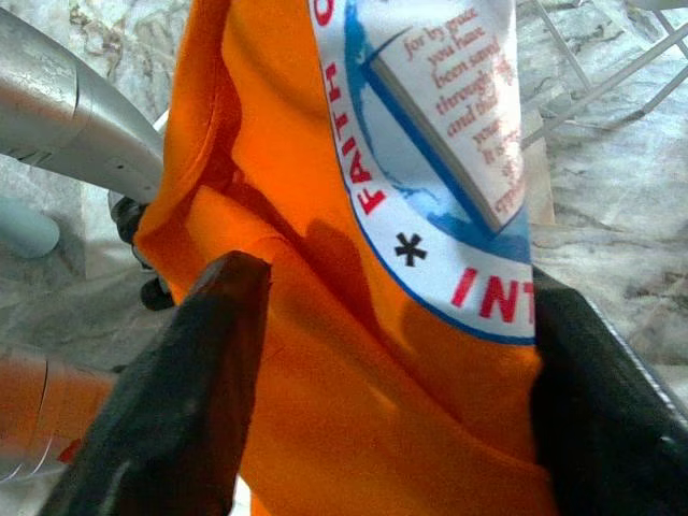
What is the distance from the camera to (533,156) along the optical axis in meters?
1.021

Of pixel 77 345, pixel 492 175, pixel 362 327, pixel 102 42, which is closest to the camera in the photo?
pixel 492 175

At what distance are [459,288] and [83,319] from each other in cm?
93.2

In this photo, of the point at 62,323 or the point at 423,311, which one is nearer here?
the point at 423,311

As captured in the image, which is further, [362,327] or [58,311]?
[58,311]

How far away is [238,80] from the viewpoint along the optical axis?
0.116 meters

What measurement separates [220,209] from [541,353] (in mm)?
96

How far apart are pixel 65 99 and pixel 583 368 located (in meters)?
0.377

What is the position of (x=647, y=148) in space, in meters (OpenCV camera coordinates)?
(0.751, -0.255, 1.076)

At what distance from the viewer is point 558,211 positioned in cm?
97.7

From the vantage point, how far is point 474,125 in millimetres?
58

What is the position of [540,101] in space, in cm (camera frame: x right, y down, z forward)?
(48.6, -37.3, 107.8)

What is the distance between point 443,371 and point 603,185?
1.136 meters

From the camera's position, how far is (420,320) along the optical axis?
65mm

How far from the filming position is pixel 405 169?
0.061m

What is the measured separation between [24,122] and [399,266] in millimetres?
354

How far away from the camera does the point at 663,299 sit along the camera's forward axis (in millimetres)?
934

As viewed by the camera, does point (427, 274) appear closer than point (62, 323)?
Yes

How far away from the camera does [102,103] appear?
35.0 centimetres

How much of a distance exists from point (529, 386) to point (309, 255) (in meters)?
0.062

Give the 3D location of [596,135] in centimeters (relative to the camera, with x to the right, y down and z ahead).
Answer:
(62.0, -28.5, 106.9)

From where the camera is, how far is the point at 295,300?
0.103 metres

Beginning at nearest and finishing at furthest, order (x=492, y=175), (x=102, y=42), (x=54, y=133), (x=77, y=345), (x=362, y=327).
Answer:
(x=492, y=175)
(x=362, y=327)
(x=54, y=133)
(x=77, y=345)
(x=102, y=42)
